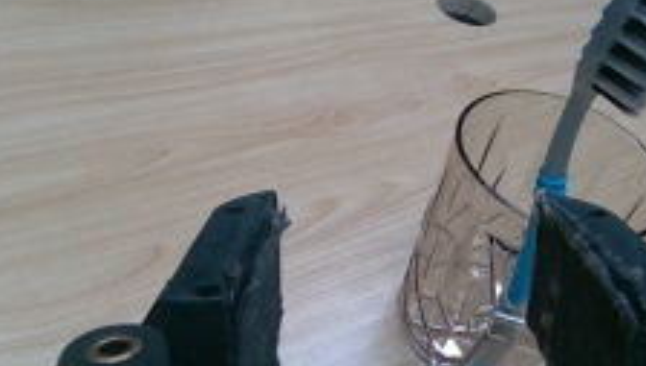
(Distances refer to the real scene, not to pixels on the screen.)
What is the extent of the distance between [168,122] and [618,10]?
262 mm

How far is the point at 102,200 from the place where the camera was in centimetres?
29.9

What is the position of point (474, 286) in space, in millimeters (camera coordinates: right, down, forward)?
(53, 36, 216)

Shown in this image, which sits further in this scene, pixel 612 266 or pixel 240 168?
pixel 240 168

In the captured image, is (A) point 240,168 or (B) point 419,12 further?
(B) point 419,12

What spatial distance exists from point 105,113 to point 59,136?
2.9cm

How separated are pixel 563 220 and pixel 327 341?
186 mm

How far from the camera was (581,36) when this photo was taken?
1.654 ft

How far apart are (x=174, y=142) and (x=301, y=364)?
0.14 meters

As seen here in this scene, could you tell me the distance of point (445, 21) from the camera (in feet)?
1.58

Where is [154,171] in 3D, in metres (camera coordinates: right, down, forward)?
(-0.084, -0.005, 0.318)

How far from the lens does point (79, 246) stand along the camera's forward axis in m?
0.28

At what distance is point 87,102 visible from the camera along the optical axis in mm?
347

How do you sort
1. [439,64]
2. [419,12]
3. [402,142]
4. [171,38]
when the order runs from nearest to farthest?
[402,142]
[171,38]
[439,64]
[419,12]

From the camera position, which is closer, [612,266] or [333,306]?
[612,266]

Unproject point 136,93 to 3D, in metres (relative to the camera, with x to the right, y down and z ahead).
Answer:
(-0.104, -0.050, 0.359)

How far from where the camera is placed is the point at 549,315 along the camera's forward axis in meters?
0.09

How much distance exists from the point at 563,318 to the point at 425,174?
0.26 metres

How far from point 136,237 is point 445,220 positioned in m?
0.14

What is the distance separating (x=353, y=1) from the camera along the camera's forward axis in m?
0.48

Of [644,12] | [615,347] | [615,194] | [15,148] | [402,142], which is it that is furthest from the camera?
[402,142]

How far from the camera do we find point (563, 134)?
0.502 feet

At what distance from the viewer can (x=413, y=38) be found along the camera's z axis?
454 mm
